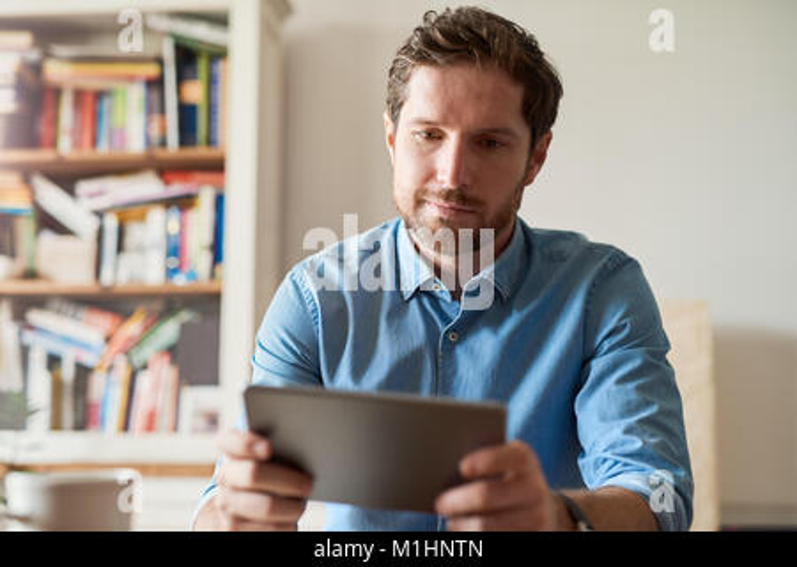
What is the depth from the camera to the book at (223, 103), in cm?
216.6
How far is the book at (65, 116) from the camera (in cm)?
222.7
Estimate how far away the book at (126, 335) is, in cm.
222.3
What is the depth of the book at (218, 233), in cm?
216.4
